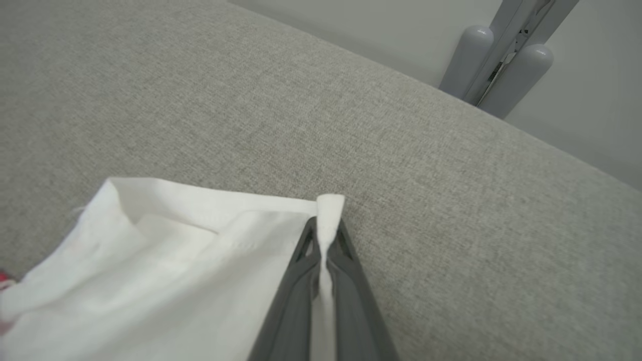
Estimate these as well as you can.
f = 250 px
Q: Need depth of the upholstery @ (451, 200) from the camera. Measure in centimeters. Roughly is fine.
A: The camera is 12 centimeters from the upholstery @ (451, 200).
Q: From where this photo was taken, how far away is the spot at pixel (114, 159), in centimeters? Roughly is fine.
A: About 13 centimeters.
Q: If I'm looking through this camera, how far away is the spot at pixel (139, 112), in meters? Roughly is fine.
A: I'd estimate 0.15 meters.
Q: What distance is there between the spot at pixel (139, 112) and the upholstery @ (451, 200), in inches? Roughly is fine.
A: 7 inches or so.
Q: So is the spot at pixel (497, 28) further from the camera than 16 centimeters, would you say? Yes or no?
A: yes
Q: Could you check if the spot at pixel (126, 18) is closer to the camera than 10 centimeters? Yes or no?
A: no
